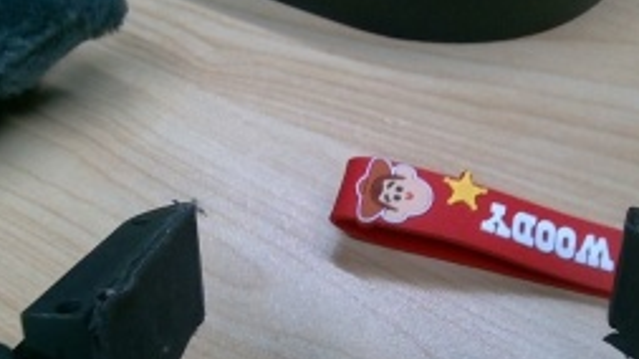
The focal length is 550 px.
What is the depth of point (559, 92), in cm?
16.9
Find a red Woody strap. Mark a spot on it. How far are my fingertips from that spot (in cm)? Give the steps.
Where the fingertips would meet: pixel (403, 249), depth: about 11.2 cm
Red Woody strap: pixel (476, 226), depth: about 12.4 cm
Forward = object depth - fingertip depth = 12.4 - 11.2 = 1.2 cm
Right of the fingertips: about 1.7 cm
Down from the fingertips: about -0.4 cm
Distance = sqrt(forward^2 + right^2 + down^2) = sqrt(1.2^2 + 1.7^2 + (-0.4)^2) = 2.1 cm
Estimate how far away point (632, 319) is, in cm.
8.7
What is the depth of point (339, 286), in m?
0.13
